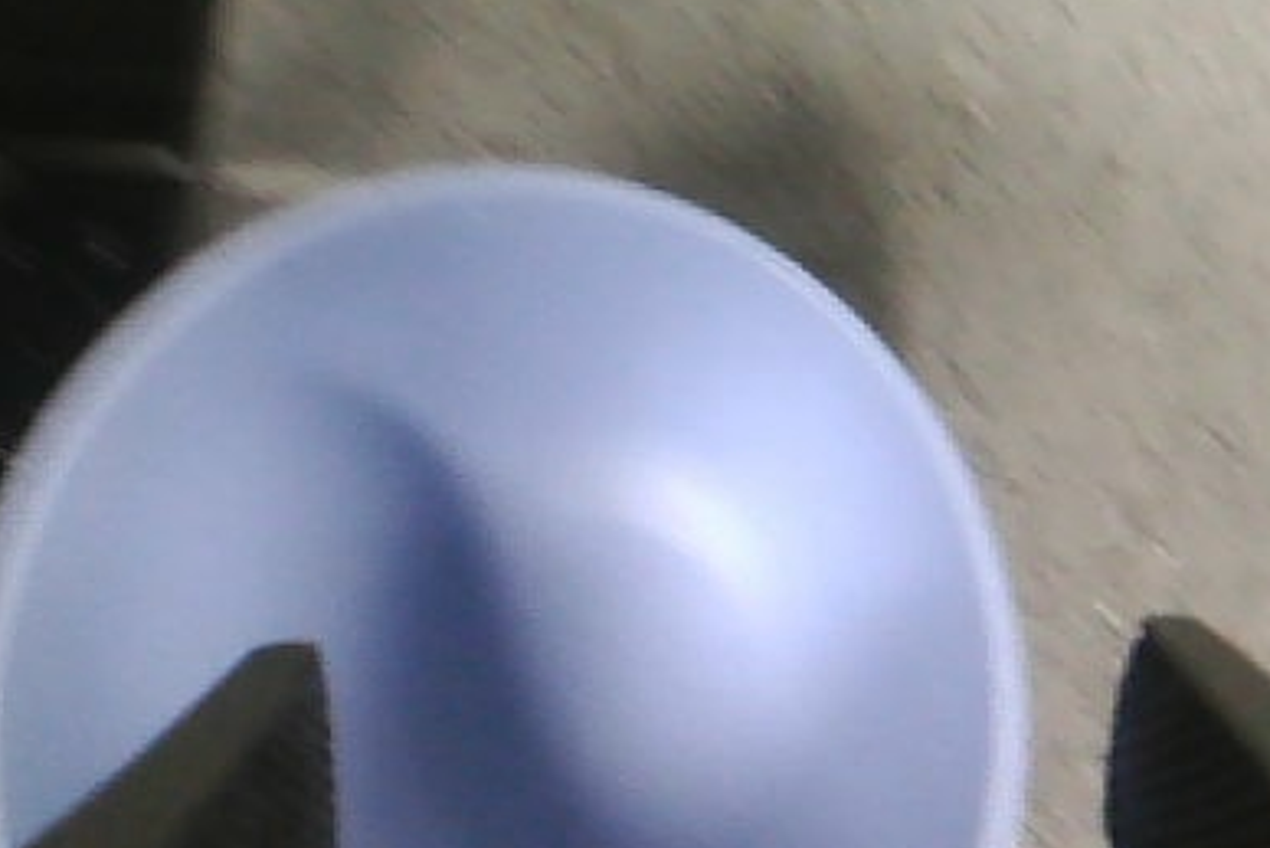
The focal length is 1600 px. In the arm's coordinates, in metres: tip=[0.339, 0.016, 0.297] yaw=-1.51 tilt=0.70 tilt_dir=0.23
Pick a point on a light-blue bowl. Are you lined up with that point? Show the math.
Light-blue bowl: at (626, 535)
Spot straight below the gripper: (873, 801)
Offset right in the image ~ -0.042 m
Offset up in the image ~ 0.047 m
Image right, in the arm's axes = (cos(yaw), sin(yaw)) = (cos(-1.51), sin(-1.51)) = (0.061, -0.998)
Image up, in the arm's axes = (-sin(yaw), cos(yaw)) = (0.998, 0.061)
Move = offset right * image right + offset up * image up = -0.042 * (0.061, -0.998) + 0.047 * (0.998, 0.061) = (0.044, 0.045) m
Target = tip + move = (0.339, 0.016) + (0.044, 0.045) = (0.383, 0.061) m
Length of the move = sqrt(0.044**2 + 0.045**2) = 0.063 m
Lined up (within 0.02 m)? 0.063 >= 0.02, so no
